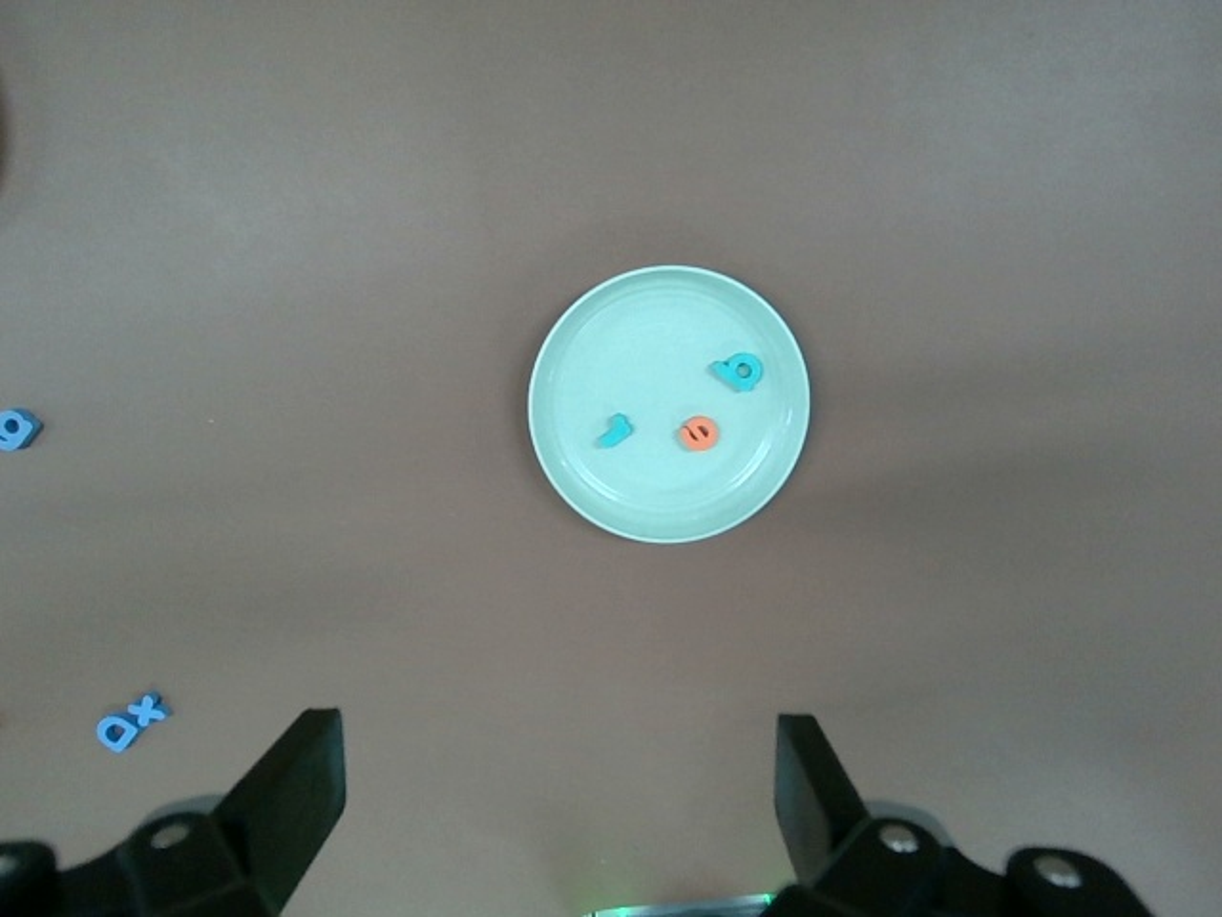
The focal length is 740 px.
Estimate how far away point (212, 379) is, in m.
0.54
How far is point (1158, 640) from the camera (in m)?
0.59
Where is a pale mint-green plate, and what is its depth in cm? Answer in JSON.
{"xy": [631, 352], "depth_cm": 53.1}
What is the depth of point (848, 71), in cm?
48.6
